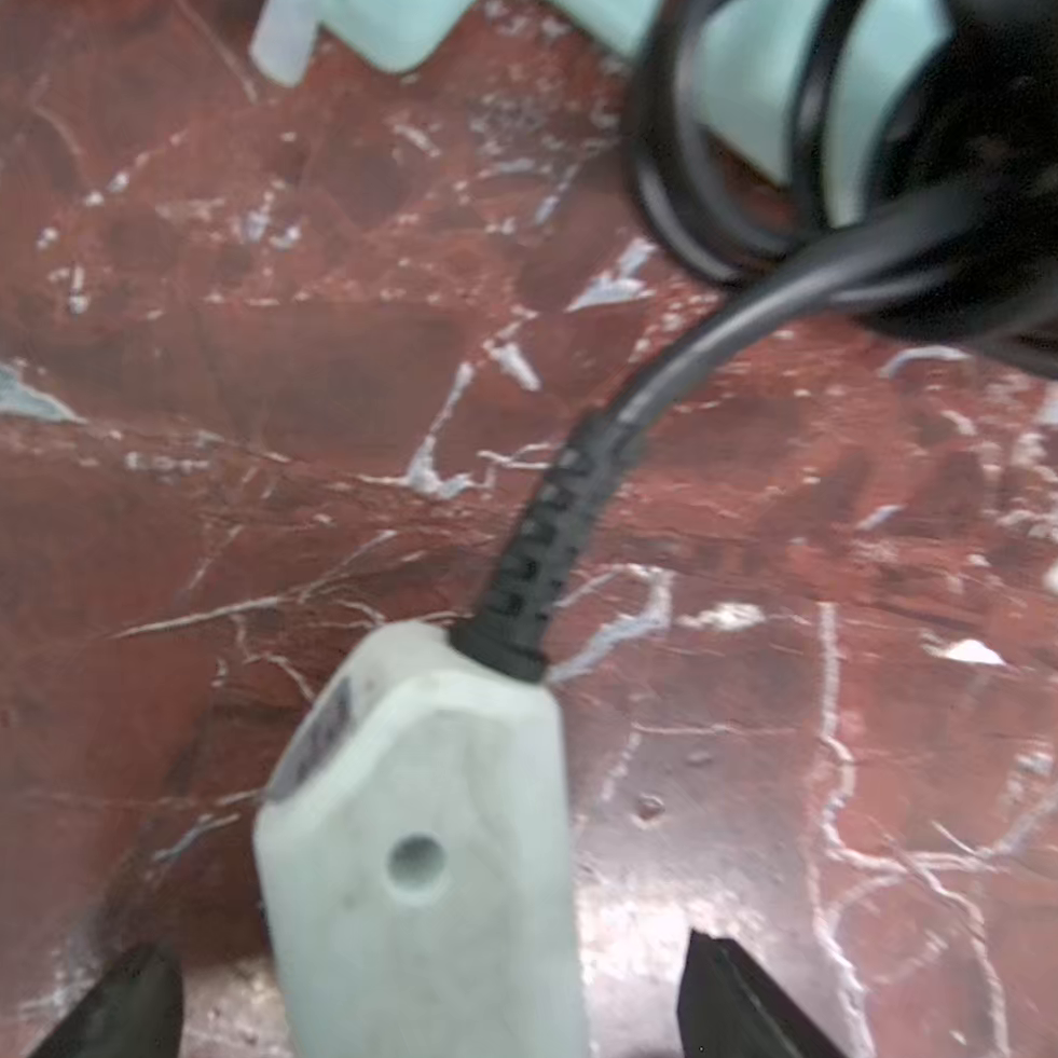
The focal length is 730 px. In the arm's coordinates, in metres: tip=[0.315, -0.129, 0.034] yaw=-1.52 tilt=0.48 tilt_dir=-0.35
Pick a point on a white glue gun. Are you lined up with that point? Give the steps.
White glue gun: at (439, 1034)
Spot straight below the gripper: (431, 969)
Offset right in the image ~ -0.003 m
Offset up in the image ~ 0.005 m (measured parallel to the ground, though from here the point appears below the landing spot)
Image right, in the arm's axes = (cos(yaw), sin(yaw)) = (cos(-1.52), sin(-1.52)) = (0.051, -0.999)
Image up, in the arm's axes = (-sin(yaw), cos(yaw)) = (0.999, 0.051)
Move = offset right * image right + offset up * image up = -0.003 * (0.051, -0.999) + 0.005 * (0.999, 0.051) = (0.005, 0.003) m
Target = tip + move = (0.315, -0.129) + (0.005, 0.003) = (0.320, -0.126) m
Length of the move = sqrt(0.005**2 + 0.003**2) = 0.006 m
Lined up (within 0.02 m)? 0.006 < 0.02, so yes
